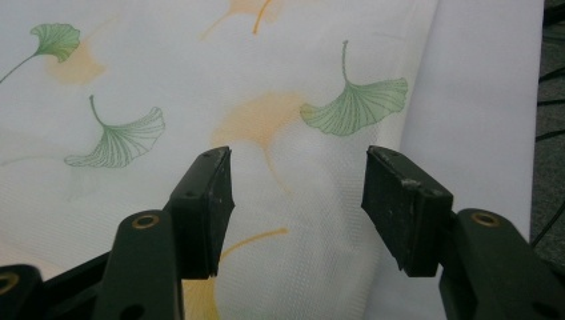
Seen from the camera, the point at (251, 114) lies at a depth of 15.8cm.
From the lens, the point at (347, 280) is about 11.5cm away.
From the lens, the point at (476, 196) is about 12.4cm away.
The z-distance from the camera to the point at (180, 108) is 16.7cm.
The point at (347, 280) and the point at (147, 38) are 19.5cm apart.
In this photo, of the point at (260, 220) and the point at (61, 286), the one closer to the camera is the point at (61, 286).
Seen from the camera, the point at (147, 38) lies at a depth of 19.7cm.
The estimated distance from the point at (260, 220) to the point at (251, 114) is 5.9cm.
